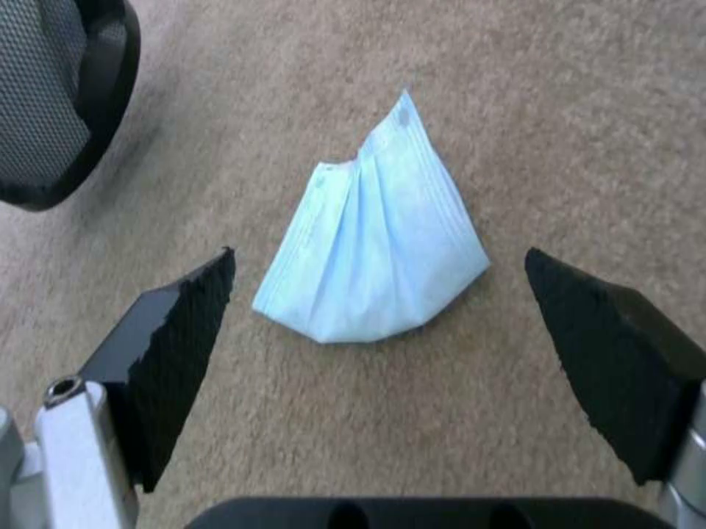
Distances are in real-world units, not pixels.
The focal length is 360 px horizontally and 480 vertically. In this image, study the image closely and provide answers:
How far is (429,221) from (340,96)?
129mm

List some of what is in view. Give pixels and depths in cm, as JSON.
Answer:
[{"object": "mask", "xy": [375, 258], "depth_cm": 17.8}]

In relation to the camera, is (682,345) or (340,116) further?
(340,116)

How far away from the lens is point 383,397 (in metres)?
0.174

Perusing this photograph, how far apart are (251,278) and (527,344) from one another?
0.168 metres

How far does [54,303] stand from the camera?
1.161 ft

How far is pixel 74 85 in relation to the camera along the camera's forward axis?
31.7cm

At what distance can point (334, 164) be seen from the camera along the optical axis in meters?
0.220

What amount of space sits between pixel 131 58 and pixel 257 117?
0.140 meters

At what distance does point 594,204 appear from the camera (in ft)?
0.526

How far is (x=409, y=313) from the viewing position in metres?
0.168

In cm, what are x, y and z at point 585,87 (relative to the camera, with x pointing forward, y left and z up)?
(18.1, -11.8, 6.7)

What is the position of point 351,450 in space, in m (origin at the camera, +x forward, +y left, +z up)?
(0.172, 0.001, -0.069)

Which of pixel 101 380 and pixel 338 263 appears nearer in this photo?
pixel 101 380

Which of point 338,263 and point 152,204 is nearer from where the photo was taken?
point 338,263

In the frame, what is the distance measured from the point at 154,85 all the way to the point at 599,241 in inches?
17.67

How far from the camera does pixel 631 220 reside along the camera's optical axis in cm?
15.2

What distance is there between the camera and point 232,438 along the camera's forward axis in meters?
0.204
